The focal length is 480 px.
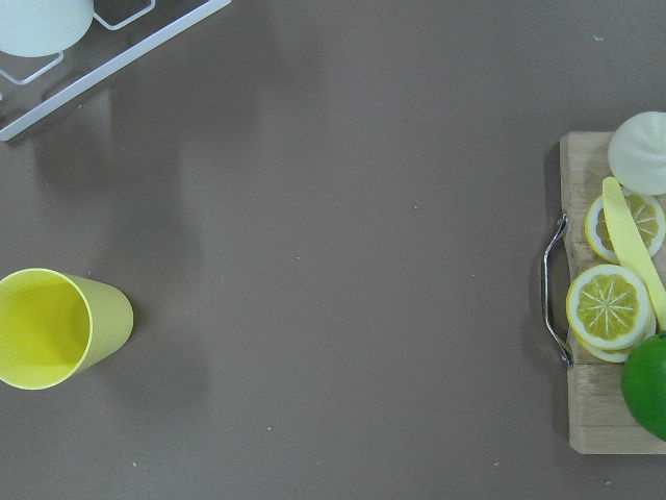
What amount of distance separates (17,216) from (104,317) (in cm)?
14.3

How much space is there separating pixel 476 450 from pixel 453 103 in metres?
0.267

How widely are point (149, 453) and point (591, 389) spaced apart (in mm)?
330

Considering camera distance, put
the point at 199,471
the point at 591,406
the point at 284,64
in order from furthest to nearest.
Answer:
1. the point at 284,64
2. the point at 199,471
3. the point at 591,406

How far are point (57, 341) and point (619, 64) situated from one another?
18.98 inches

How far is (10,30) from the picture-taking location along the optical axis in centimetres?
29.2

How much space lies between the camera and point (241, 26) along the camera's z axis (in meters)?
0.396

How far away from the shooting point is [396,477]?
1.184 ft

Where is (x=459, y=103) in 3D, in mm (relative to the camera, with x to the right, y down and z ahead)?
(100, -118, 384)

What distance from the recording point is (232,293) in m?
0.377

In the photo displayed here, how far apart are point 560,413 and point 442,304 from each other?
0.117 meters

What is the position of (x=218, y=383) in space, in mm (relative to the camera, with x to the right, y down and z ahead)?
(-89, 101, 372)

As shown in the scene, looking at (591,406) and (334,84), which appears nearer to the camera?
(591,406)

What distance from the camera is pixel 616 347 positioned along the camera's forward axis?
0.333m

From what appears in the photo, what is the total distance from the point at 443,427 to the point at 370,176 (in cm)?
19.9

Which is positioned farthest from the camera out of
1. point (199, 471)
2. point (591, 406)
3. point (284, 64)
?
point (284, 64)

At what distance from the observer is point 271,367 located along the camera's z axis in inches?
14.62

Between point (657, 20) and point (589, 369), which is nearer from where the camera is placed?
point (589, 369)

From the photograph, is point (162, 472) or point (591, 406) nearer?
point (591, 406)

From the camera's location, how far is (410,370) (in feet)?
1.205

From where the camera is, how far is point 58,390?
37.5 cm

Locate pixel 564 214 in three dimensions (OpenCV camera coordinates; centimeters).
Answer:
(17.3, -2.9, 36.3)

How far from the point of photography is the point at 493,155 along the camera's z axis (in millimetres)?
379
